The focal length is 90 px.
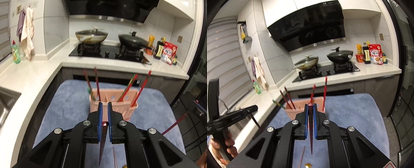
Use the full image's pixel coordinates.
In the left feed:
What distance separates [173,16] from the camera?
31.96 inches

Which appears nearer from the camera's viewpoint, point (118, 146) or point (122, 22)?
point (118, 146)

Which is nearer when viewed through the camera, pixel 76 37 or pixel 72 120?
pixel 72 120

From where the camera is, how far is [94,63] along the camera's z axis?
2.257ft

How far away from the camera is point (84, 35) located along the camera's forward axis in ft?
2.346

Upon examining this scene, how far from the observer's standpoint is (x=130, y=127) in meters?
0.071

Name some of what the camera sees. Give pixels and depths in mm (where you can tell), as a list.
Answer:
- green soap bottle (16, 53)
- loose chopstick (115, 163)
- white counter (27, 75): 481 mm
- blue mat (67, 107): 423 mm
- dark red chopstick (102, 144)
- pink perforated utensil holder (120, 103): 304 mm

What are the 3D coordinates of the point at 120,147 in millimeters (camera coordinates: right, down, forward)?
(64, 249, 305)

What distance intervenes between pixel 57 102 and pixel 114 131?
1.448 ft

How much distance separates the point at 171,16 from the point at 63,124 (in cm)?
168.1

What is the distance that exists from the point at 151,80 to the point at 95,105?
2.247 ft

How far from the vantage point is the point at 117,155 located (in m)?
0.276

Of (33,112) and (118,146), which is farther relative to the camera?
(33,112)

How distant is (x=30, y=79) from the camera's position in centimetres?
46.0

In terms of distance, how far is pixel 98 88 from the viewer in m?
0.333

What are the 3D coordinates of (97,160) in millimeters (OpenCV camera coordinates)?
(-23, 275, 254)

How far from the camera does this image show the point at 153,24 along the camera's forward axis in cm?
94.9

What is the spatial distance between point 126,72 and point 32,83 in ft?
2.223
